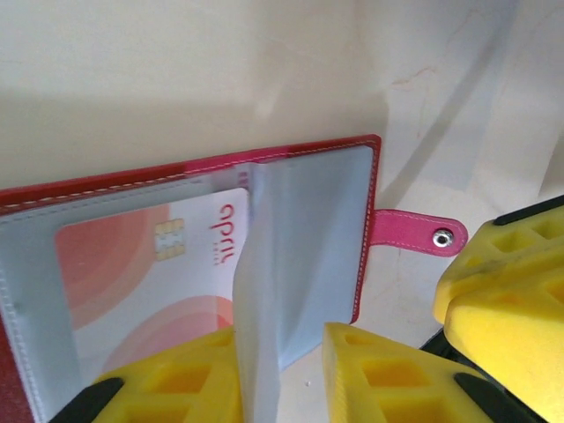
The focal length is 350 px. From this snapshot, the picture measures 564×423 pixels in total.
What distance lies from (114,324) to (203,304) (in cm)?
2.7

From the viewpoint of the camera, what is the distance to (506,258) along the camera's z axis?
100 mm

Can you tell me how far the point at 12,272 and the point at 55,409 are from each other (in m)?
0.04

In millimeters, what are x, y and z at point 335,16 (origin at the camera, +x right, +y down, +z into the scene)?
(19, -70, 124)

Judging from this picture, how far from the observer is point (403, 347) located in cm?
7.4

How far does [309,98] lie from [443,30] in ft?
0.35

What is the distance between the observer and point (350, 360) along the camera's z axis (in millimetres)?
69

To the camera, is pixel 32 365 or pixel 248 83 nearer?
pixel 32 365

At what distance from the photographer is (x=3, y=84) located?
0.07 m

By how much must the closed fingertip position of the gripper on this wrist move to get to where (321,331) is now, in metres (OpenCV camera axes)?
(0.017, 0.022, 0.070)

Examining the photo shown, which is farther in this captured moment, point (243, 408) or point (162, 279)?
point (162, 279)

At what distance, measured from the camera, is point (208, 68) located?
0.315 ft

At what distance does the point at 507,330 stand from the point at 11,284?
4.46 inches

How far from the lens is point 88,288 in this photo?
0.08 m

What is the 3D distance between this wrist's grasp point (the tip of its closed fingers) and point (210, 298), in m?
0.03

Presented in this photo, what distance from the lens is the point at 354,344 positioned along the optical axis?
0.256 feet

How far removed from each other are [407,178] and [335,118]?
8.1 centimetres

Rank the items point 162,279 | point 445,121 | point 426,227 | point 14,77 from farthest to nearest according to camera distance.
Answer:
point 445,121 > point 426,227 > point 162,279 > point 14,77

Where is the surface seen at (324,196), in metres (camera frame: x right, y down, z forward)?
(0.017, -0.005, 0.136)

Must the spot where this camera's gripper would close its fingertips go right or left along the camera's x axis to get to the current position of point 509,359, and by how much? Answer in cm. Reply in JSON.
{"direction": "right", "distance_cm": 5.5}

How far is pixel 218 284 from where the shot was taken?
0.11 meters

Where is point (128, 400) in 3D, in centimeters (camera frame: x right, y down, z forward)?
(-2.6, 3.2, 5.8)

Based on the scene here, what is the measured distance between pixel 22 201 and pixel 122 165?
2.3cm

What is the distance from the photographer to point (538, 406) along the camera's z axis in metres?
0.08

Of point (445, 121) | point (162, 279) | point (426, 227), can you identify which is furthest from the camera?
point (445, 121)

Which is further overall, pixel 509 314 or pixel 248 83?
pixel 248 83

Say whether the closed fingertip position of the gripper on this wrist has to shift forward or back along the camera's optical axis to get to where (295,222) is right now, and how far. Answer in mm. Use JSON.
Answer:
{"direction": "forward", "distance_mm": 34}
